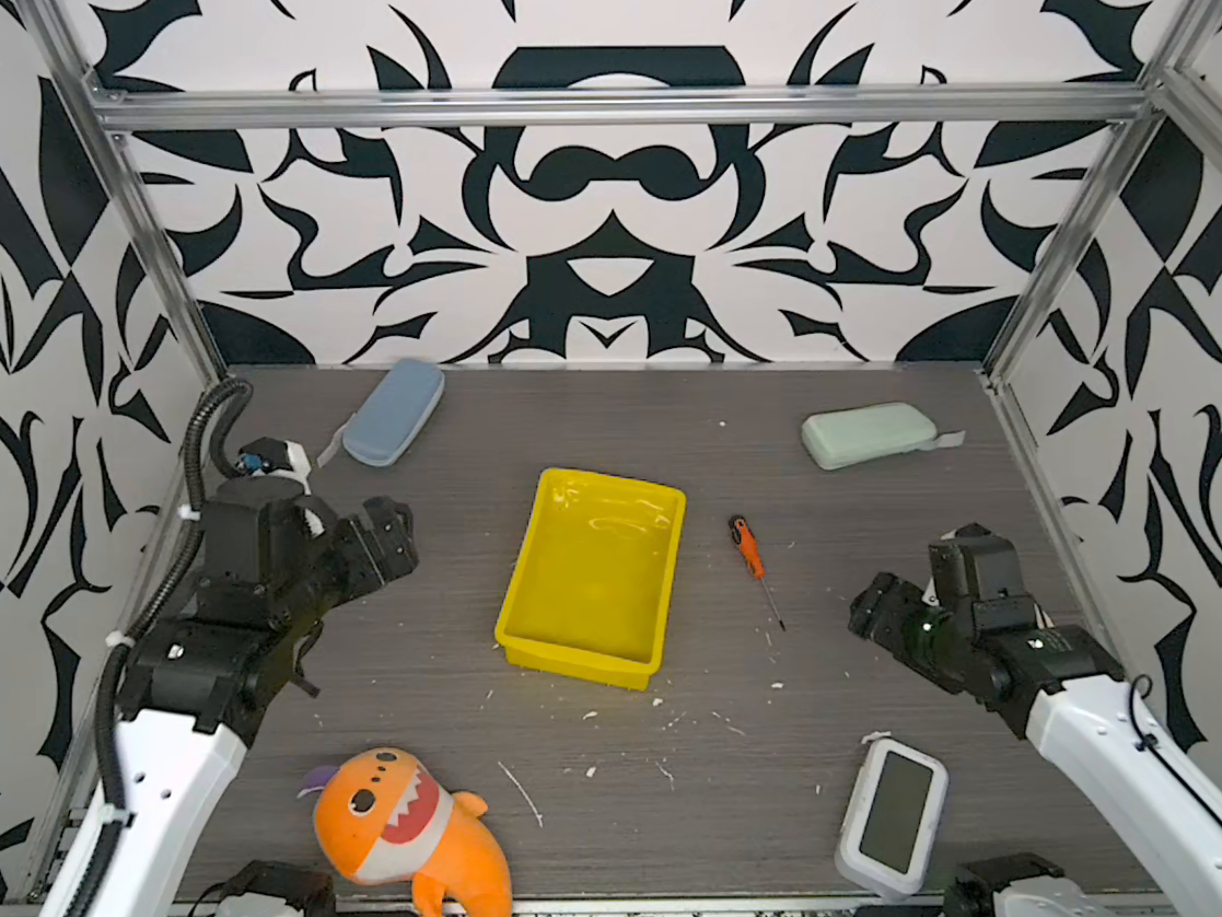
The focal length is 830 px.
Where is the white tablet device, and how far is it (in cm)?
(896, 798), 80.3 cm
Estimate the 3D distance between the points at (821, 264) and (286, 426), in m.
0.786
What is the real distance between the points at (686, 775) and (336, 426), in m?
0.638
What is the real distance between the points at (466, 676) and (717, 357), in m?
0.627
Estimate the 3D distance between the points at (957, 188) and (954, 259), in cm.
11.1
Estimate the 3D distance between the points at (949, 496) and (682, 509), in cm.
40.5
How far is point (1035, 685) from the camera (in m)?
0.563
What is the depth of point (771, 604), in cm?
98.5
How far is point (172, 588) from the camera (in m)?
0.545
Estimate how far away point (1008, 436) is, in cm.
119.1
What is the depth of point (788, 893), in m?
0.792
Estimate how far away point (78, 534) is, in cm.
95.6
